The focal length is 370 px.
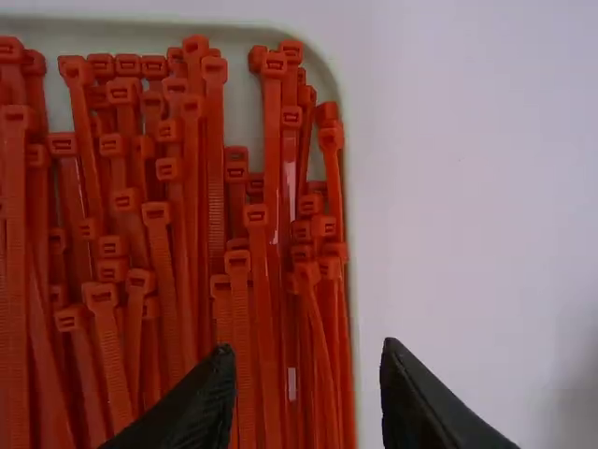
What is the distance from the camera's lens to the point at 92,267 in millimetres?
131

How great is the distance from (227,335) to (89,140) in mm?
86

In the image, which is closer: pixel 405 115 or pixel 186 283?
pixel 186 283

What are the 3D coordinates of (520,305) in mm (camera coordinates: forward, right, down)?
(175, 103, 37)

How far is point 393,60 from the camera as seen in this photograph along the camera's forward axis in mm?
164

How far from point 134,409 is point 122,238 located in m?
0.060

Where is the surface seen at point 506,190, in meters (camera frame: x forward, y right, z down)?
(0.174, 0.096, -0.018)

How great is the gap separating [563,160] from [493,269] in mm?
67

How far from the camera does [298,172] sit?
146 millimetres

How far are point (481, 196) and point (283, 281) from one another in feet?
0.337

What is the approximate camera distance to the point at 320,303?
0.447ft

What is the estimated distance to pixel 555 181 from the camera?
0.587 ft

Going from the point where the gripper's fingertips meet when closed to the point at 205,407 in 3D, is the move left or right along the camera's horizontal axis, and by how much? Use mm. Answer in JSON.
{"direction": "left", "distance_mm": 20}

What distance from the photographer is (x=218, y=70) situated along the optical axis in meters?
0.134

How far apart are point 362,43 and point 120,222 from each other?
0.126m

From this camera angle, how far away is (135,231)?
0.130m

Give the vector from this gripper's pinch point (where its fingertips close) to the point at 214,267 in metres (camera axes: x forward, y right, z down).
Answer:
(0.040, -0.035, -0.020)

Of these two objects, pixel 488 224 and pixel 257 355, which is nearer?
pixel 257 355

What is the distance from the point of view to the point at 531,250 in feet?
0.578

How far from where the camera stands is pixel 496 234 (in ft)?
0.567

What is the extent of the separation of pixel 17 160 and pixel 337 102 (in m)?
0.117

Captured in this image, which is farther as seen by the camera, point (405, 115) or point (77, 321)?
point (405, 115)

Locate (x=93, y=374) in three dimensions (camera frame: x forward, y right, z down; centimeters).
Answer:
(12.7, -7.5, 5.2)

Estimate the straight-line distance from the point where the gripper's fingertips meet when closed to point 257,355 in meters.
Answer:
0.048

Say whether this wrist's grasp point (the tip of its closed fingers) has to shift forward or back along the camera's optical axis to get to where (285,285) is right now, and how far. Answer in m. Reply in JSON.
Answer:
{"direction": "forward", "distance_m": 0.047}
